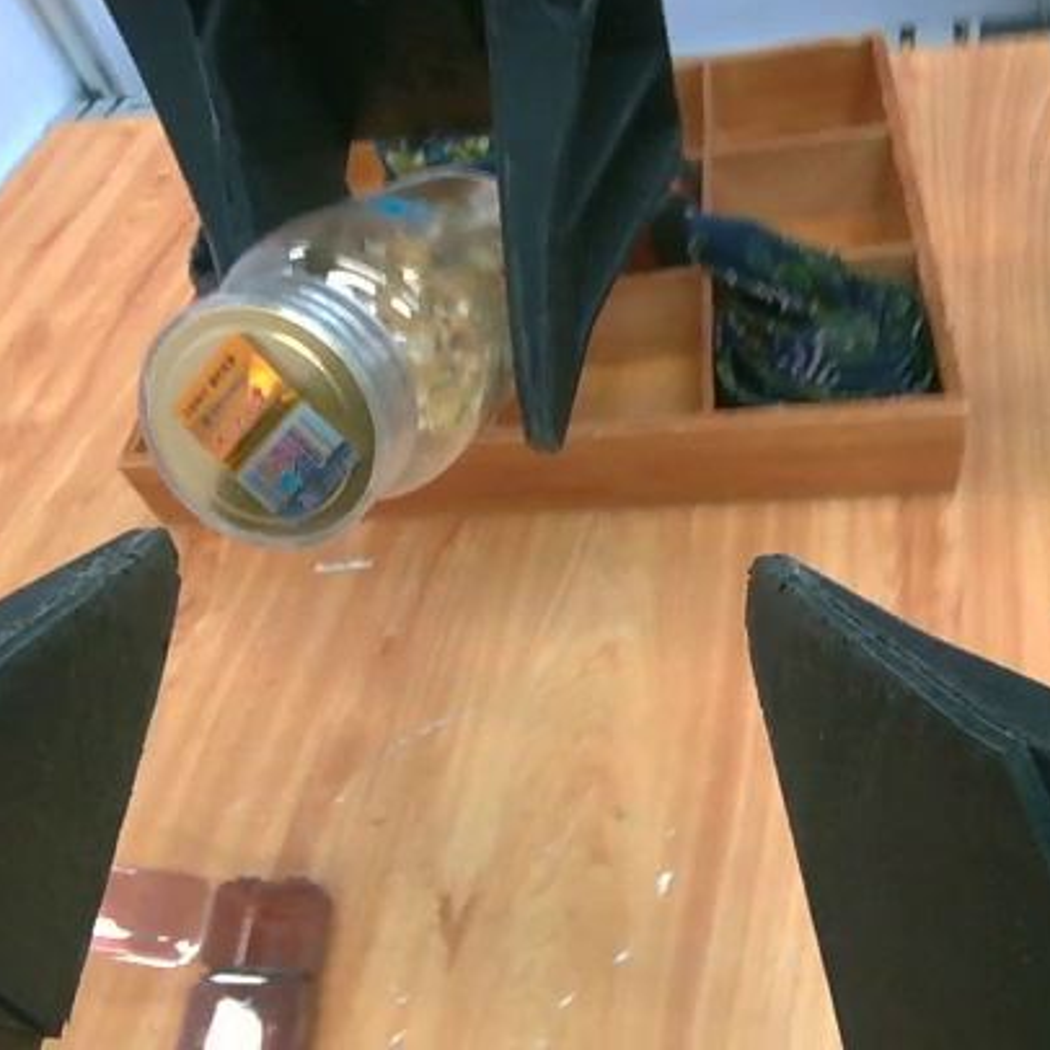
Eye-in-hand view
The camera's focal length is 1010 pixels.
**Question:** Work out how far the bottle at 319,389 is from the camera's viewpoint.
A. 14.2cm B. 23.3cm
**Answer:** A. 14.2cm

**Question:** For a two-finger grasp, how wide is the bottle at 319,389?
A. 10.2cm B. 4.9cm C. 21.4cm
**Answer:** B. 4.9cm

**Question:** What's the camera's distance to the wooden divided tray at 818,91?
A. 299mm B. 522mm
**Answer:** B. 522mm

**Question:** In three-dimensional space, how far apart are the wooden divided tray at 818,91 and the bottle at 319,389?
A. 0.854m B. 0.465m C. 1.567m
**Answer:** B. 0.465m

